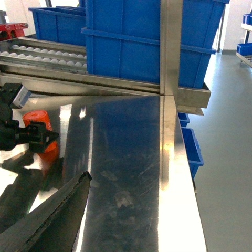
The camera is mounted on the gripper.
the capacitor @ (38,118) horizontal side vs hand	left
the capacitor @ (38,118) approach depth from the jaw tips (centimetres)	29.3
